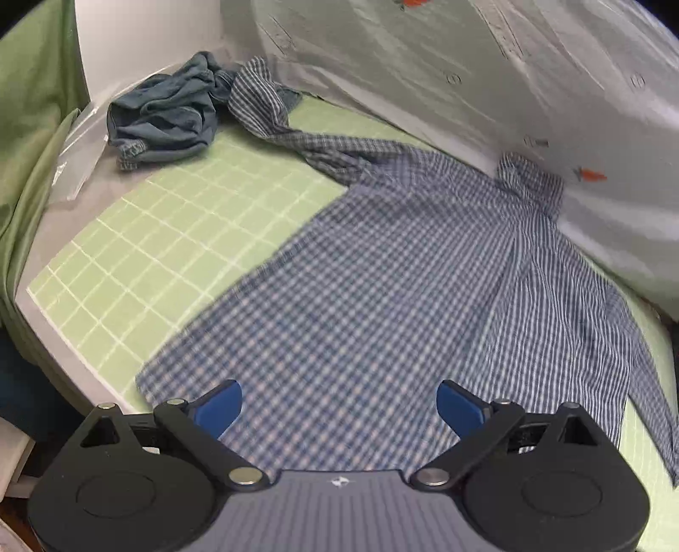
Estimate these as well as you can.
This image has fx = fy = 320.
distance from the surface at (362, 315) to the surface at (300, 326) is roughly 6.5 cm
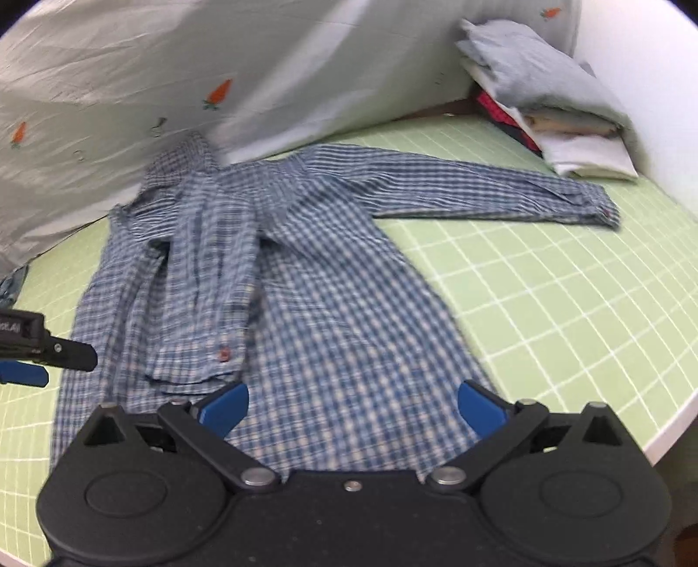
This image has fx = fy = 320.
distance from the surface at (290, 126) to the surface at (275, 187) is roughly 17.2 cm
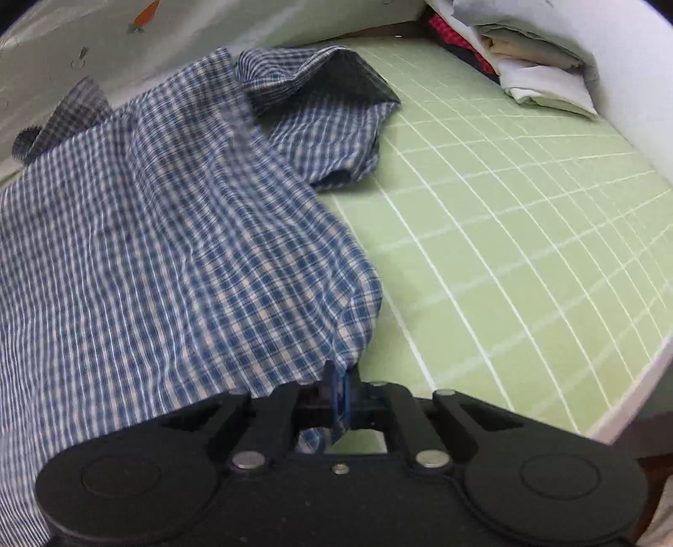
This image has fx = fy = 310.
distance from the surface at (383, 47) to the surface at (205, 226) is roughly 47.8 cm
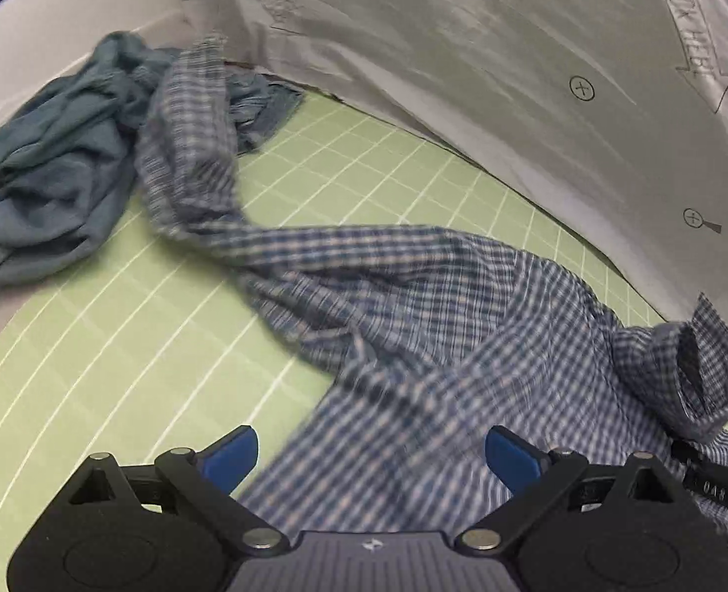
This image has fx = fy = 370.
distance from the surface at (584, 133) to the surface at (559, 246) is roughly 13.4 cm
